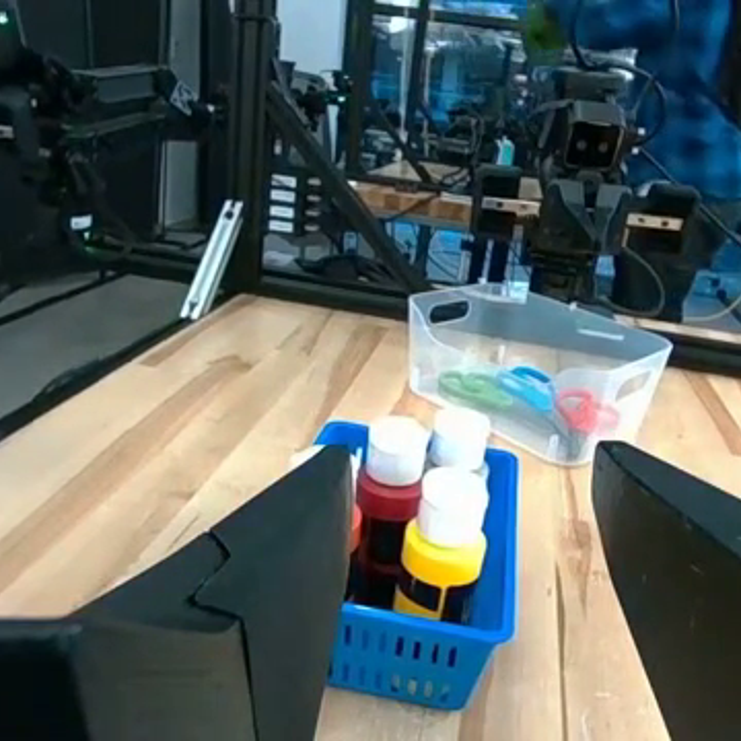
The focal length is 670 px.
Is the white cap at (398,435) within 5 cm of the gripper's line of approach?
No
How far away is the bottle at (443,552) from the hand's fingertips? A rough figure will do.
16 cm
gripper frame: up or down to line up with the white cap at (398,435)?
Down
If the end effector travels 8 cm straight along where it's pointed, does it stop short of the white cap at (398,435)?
Yes
